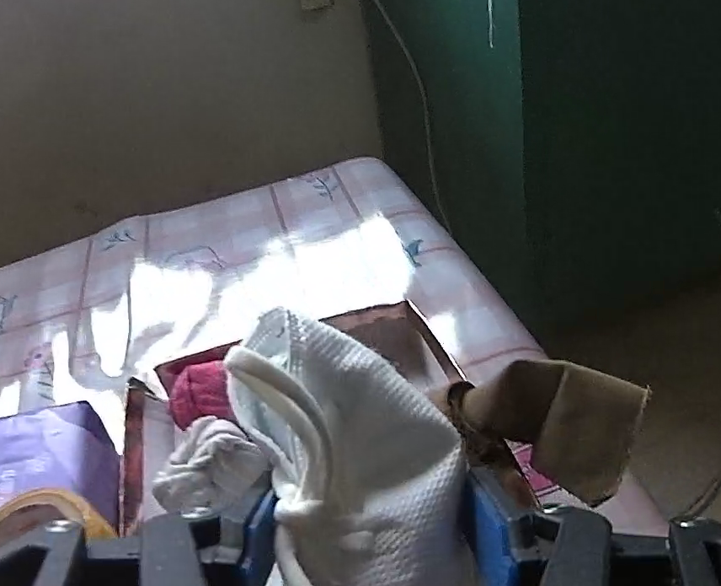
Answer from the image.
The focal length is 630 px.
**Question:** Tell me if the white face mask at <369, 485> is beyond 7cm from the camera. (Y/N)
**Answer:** Y

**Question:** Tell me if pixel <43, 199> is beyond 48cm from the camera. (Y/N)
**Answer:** Y

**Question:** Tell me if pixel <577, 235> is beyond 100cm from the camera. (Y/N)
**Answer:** N

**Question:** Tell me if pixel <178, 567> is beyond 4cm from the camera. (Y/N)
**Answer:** Y

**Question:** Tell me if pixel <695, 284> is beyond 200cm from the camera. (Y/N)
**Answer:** N

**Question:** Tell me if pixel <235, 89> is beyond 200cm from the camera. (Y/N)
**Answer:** N

